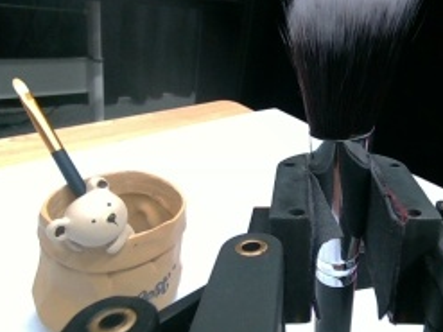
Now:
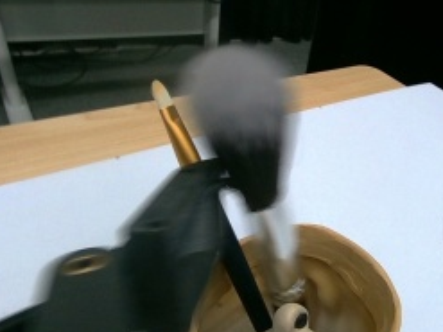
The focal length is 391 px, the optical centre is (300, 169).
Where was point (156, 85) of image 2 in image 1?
[15, 80]
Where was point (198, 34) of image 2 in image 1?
[82, 93]
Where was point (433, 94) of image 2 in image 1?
[276, 114]
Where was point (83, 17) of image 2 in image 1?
out of view
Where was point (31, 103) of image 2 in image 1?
out of view
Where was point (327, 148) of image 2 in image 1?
[181, 155]
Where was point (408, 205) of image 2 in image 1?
[242, 186]
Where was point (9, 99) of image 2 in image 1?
out of view
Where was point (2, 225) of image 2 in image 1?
out of view
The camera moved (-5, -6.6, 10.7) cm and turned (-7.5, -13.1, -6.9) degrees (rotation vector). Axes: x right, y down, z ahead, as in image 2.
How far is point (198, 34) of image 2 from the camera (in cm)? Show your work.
Same point in image 1: (82, 93)
Lens distortion: small
With the camera's turn undone = (82, 93) rotated by (7.5, 13.1, 6.9) degrees = (195, 28)
Shift in y = 28 − 34 = -6 px, too small to triangulate
Estimated depth ≈ 166.9 cm
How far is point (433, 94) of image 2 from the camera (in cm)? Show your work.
Same point in image 1: (276, 114)
Lens distortion: small
With the camera's turn undone = (276, 114) rotated by (7.5, 13.1, 6.9) degrees = (377, 62)
Shift in x = 377 − 433 = -56 px
Pixels from centre = 377 − 300 = 77 px
Depth = (focal length × move right − pixels from centre × move ahead) / shift = (391 × (-5) − 77 × 10.7) / (-56) = (-1955 − 823.9) / (-56) = -2778.9 / (-56) = 49.6 cm
